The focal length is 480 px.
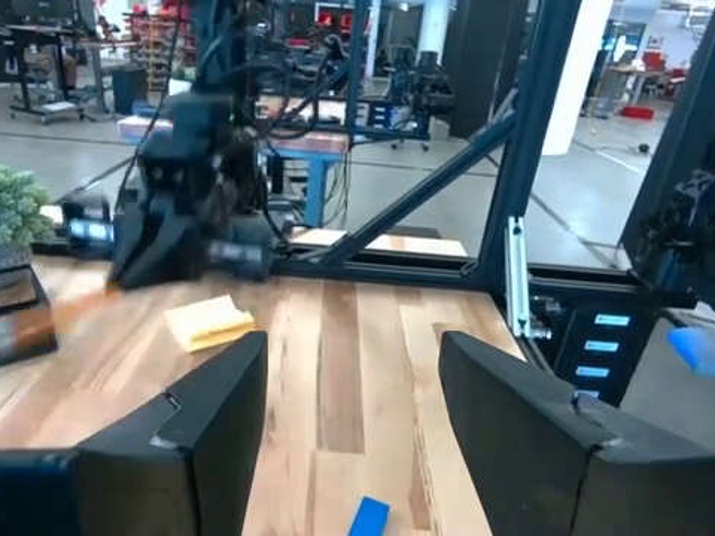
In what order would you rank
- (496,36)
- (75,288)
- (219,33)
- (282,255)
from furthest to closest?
(496,36) → (282,255) → (75,288) → (219,33)

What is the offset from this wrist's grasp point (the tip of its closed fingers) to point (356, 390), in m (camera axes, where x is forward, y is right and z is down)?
(0.359, -0.003, 0.099)

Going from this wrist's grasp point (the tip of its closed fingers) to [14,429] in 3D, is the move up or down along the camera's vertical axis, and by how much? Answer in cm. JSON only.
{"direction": "down", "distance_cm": 11.3}

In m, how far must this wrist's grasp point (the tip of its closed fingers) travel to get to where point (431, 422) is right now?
0.359

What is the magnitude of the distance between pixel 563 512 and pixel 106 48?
20.856ft

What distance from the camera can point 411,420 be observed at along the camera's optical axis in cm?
43.9

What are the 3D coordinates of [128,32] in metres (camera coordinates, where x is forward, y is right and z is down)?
(5.174, -2.549, -2.633)

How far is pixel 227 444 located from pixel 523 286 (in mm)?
592

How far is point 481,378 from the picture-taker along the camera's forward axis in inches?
3.43

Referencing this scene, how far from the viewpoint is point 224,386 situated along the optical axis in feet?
0.240

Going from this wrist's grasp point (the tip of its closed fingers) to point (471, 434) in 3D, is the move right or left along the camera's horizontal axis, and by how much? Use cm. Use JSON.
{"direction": "right", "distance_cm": 2.0}

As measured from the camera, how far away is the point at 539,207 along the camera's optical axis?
3849mm

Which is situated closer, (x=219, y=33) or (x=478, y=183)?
(x=219, y=33)

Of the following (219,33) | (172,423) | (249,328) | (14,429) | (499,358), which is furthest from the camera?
(249,328)

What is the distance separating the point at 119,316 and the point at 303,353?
0.724 feet

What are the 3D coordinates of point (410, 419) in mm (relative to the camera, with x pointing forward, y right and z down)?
(441, 47, 137)

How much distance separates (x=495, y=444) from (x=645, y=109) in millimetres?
6362

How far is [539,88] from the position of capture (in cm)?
57.9

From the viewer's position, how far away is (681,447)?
2.50 inches

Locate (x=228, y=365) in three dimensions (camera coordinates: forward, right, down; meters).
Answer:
(0.082, -0.022, 0.017)

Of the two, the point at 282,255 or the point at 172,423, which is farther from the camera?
the point at 282,255

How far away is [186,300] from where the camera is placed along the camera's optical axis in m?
0.585

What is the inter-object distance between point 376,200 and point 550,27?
9.573 ft

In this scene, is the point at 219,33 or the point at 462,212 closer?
the point at 219,33

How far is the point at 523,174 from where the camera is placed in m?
0.618

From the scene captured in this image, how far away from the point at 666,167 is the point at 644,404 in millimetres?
1392

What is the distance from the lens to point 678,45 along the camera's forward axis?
16.877 ft
